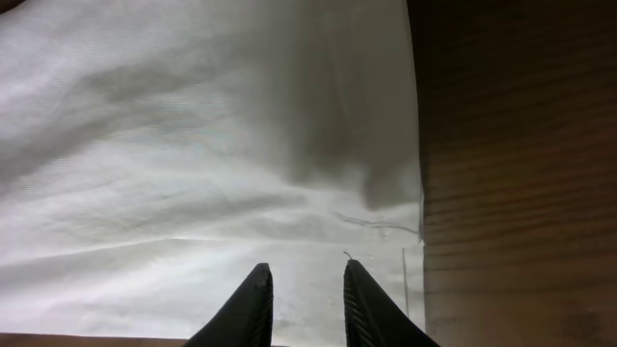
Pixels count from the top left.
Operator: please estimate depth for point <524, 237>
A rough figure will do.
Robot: 12 cm.
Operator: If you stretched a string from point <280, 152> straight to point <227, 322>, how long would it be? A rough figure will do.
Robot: 7 cm.
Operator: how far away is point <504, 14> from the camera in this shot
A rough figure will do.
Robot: 9 cm.
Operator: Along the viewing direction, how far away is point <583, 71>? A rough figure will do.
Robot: 10 cm.
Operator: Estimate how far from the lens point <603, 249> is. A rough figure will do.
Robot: 12 cm.
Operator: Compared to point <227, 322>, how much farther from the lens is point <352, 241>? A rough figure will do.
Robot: 7 cm.
